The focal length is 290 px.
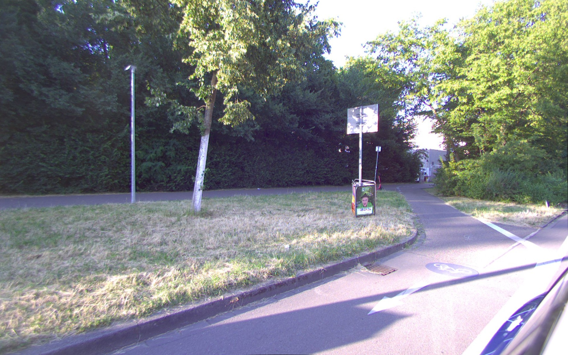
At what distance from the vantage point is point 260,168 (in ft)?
64.4

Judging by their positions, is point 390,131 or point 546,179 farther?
point 390,131

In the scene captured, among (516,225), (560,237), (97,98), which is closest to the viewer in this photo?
(560,237)

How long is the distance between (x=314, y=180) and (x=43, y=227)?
19.2 meters

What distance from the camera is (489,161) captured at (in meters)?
15.0

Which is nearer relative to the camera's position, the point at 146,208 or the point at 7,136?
the point at 146,208

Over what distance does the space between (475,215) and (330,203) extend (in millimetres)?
4789

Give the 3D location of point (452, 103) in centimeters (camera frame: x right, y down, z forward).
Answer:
(1179, -460, 2005)

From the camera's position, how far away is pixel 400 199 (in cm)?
1366

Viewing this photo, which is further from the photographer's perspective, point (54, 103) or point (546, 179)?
point (546, 179)

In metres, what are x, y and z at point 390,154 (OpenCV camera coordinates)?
(11.32, -1.97, 30.25)

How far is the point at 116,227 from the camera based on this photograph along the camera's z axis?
5.92m

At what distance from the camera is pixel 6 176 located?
11.7 metres

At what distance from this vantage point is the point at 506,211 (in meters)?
10.6

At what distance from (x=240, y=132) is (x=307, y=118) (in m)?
6.84

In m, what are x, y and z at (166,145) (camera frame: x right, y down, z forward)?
(-5.88, -1.44, 15.24)

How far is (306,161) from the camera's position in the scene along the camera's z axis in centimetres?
2173

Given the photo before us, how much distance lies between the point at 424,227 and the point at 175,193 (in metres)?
11.1

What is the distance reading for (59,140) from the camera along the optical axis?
48.9 ft

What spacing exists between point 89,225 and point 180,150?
10324mm

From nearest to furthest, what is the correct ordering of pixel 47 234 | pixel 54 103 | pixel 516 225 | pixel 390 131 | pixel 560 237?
pixel 47 234
pixel 560 237
pixel 516 225
pixel 54 103
pixel 390 131

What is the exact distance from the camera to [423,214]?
32.3ft

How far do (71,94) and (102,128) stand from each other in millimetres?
1799
